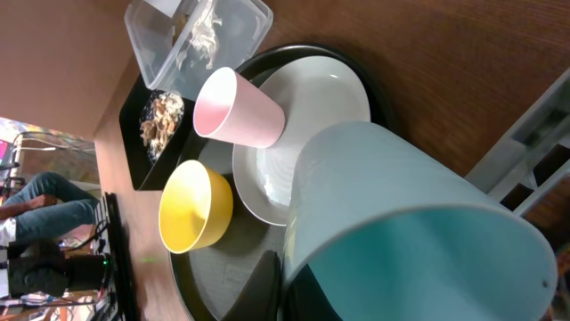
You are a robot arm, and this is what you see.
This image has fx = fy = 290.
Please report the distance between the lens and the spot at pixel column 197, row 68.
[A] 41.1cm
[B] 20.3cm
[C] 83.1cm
A
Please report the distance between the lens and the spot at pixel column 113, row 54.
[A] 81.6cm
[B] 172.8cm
A
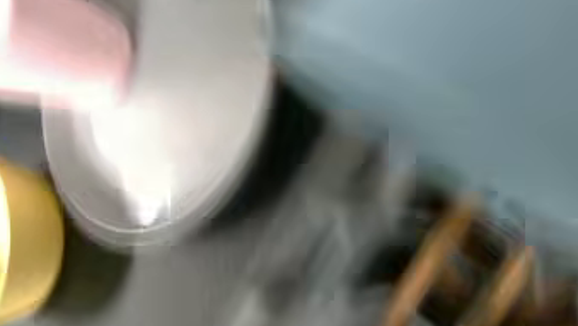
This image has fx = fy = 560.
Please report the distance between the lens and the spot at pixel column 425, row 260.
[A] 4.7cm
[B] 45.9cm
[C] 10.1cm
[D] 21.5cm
D
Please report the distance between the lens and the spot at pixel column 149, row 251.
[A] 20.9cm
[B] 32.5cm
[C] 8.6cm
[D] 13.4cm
B
